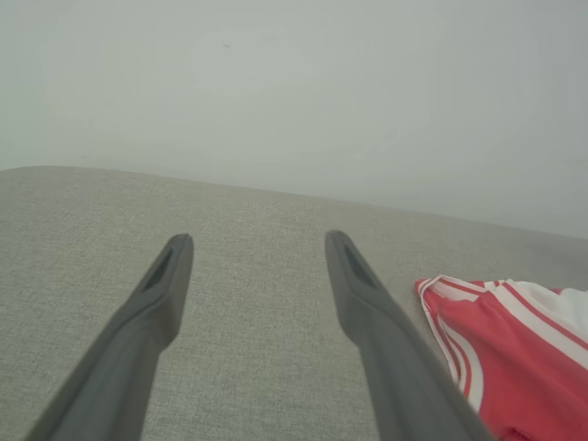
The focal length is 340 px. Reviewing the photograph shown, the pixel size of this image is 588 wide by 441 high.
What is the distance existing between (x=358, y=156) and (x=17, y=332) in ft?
1.78

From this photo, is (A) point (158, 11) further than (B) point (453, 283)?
Yes

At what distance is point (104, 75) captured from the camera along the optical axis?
0.54m

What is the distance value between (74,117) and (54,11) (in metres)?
0.17

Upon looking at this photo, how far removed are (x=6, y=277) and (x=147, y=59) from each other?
0.42m

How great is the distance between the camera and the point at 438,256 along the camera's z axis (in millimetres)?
368

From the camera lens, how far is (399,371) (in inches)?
2.50

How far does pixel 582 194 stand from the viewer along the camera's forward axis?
65.4cm

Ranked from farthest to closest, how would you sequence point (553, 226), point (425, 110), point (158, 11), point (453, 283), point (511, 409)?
1. point (553, 226)
2. point (425, 110)
3. point (158, 11)
4. point (453, 283)
5. point (511, 409)

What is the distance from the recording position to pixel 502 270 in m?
0.36

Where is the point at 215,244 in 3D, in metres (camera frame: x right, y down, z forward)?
(-0.077, 0.023, 0.320)

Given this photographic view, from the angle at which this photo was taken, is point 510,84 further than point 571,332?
Yes

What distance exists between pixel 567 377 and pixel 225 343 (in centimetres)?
21.0

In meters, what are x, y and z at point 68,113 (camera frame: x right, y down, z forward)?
(-0.412, -0.196, 0.577)

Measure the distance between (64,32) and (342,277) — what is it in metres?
0.66

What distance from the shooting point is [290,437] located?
0.19 meters

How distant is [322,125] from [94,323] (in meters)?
0.47

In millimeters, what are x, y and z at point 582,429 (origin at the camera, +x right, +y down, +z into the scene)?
(152, 110, 175)

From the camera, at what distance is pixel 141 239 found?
0.31m

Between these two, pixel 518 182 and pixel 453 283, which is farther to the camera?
pixel 518 182

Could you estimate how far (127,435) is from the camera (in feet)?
0.19

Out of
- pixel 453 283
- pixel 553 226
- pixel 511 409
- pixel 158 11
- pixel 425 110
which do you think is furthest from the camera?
pixel 553 226

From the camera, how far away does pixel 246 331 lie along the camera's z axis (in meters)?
0.24
